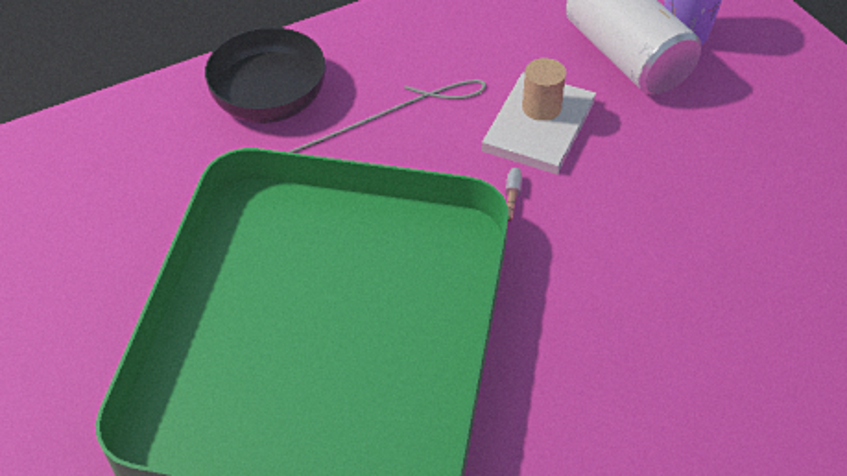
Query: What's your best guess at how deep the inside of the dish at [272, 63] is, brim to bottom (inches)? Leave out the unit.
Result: 0.9
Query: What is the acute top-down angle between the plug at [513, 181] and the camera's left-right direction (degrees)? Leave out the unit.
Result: 81
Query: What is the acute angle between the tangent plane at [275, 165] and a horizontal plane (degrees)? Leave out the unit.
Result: 90
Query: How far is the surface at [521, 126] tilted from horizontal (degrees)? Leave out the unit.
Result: 1
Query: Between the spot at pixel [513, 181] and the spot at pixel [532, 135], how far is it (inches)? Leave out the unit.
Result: 2.3
